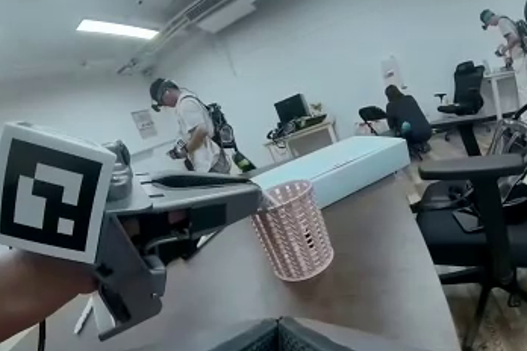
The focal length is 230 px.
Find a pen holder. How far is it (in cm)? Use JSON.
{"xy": [290, 223], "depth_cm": 23.7}
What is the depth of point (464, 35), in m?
2.39
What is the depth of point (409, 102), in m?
2.56
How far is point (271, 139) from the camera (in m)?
3.20
